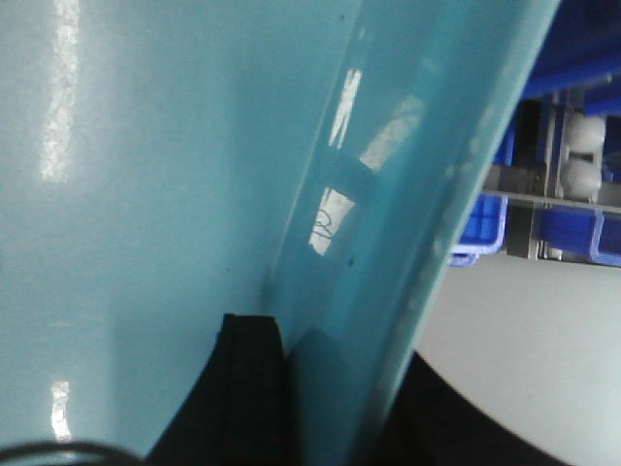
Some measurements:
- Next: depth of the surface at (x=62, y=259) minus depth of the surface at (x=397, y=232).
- by 81 millimetres
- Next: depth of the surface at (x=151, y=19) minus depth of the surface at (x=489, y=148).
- by 82 millimetres
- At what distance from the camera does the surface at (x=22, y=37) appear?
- Depth: 149 millimetres.
